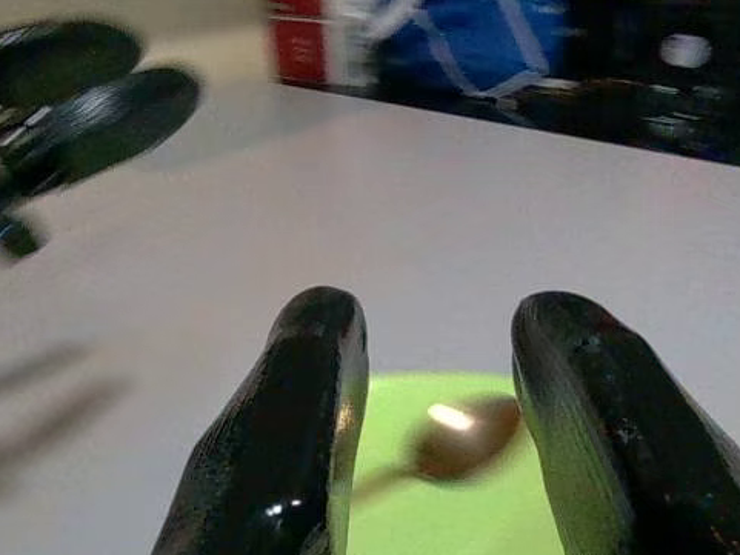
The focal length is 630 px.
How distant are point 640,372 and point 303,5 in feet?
3.383

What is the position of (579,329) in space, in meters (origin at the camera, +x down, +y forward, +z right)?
(0.007, 0.080, 0.027)

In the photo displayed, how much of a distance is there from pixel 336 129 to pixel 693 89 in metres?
0.505

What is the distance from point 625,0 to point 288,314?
104.0cm

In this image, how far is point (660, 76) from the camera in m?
0.915

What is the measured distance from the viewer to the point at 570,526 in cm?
7.6

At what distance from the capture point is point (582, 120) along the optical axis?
3.022 ft

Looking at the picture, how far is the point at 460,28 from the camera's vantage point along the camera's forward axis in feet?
2.951

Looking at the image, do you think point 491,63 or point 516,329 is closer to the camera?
point 516,329

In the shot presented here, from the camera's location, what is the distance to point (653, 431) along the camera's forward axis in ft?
0.206

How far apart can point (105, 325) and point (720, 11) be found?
93.9 centimetres

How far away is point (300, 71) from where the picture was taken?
1040 mm

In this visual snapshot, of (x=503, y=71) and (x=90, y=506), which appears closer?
(x=90, y=506)

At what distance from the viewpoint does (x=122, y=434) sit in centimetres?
31.5

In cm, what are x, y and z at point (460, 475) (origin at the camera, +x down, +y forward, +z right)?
(8.6, 27.1, 3.9)

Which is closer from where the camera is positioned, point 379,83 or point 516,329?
point 516,329

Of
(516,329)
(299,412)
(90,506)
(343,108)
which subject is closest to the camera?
(299,412)

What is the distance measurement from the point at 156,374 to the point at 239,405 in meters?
0.306

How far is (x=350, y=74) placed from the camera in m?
1.000

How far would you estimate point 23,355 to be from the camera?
1.245 ft

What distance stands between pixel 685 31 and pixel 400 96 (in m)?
0.432

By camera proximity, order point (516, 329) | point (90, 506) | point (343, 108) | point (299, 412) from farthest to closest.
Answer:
point (343, 108) > point (90, 506) > point (516, 329) > point (299, 412)

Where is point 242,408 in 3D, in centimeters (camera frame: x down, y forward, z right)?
(1.4, 6.8, -1.4)
